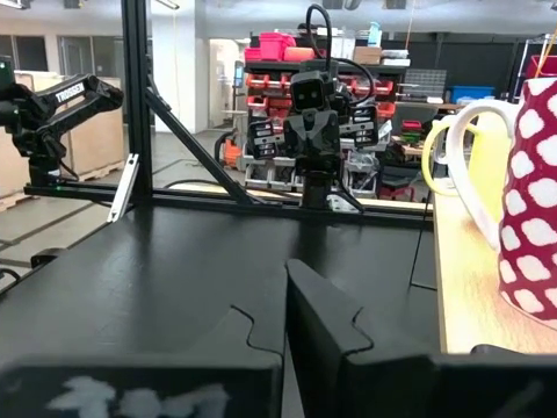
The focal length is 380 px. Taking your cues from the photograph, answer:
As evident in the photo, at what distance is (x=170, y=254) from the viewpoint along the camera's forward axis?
1.841 ft

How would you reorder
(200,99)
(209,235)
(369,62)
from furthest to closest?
(200,99) > (369,62) > (209,235)

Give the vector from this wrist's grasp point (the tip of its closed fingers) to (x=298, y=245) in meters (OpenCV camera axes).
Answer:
(0.031, 0.042, 0.518)

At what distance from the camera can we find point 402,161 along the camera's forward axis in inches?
110.85

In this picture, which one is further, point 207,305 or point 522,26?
point 522,26

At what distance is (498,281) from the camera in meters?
0.219

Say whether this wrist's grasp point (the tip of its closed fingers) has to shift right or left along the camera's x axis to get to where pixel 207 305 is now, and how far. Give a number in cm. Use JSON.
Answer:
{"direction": "left", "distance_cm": 8.7}

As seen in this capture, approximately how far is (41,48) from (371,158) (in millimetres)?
3939

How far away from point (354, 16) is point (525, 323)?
4587mm

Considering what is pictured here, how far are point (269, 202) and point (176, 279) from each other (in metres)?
0.329

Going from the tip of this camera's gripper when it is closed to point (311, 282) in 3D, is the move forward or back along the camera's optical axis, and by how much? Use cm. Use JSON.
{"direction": "back", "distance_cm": 2.2}

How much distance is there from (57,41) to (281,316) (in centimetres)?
510.4

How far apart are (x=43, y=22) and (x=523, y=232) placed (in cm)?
512.6

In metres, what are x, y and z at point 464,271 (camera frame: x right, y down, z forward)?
(0.110, 0.037, 0.232)

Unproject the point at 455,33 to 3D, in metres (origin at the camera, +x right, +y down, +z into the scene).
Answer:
(1.860, -1.864, 4.109)

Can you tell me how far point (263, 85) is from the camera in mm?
2627

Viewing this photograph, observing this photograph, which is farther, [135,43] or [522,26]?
[522,26]

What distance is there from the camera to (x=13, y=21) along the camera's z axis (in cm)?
382.9

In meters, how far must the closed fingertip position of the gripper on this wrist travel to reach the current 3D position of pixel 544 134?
0.127

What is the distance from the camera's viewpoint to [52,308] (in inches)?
15.97

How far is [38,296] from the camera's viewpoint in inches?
16.75

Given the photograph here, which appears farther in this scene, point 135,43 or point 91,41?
point 91,41

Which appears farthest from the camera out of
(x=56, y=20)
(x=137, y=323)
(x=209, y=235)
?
(x=56, y=20)

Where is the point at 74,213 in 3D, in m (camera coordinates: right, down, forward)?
(-1.829, 0.037, 3.183)

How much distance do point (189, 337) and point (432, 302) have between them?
0.304 metres

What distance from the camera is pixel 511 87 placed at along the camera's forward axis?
13.264 feet

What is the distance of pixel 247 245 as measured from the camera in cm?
61.4
